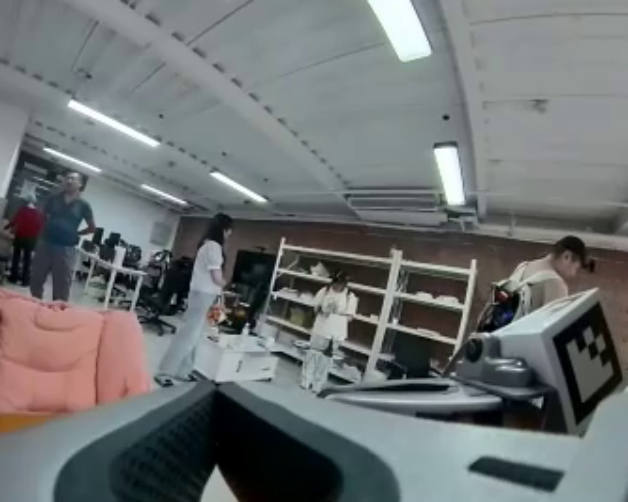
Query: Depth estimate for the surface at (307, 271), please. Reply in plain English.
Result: About 5.14 metres.
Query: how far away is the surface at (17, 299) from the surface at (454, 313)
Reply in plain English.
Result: 4.55 metres
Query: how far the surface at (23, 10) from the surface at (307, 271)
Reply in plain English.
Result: Somewhere around 5.25 metres.
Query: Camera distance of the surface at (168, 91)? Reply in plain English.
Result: That's 2.61 metres.
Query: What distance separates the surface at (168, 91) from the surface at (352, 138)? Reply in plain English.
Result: Just about 2.16 metres.
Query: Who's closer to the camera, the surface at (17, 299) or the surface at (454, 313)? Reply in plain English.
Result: The surface at (17, 299), I think.
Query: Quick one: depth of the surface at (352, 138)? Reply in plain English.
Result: The surface at (352, 138) sits about 3.25 metres away.
